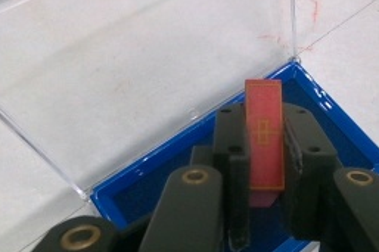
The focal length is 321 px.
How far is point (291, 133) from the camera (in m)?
0.096
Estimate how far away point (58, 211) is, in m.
0.164
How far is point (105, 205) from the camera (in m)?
0.150
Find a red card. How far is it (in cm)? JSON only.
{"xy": [264, 134], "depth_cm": 10.5}
